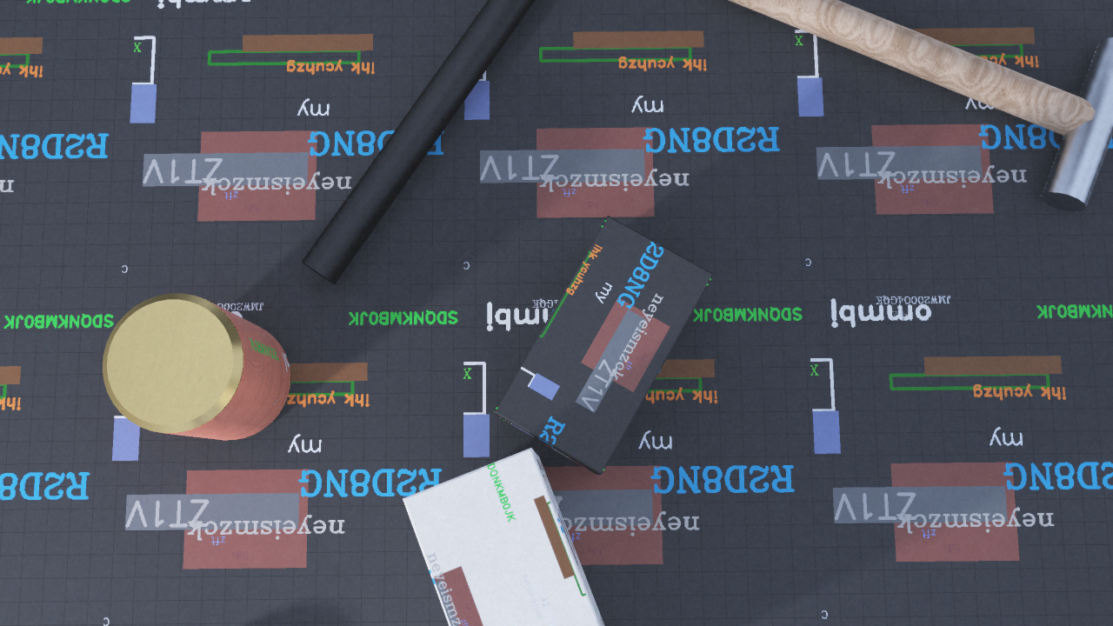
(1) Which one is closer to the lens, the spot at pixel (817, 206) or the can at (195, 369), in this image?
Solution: can at (195, 369)
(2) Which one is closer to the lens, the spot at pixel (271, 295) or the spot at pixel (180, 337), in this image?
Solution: spot at pixel (180, 337)
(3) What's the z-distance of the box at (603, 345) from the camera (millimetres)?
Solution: 597
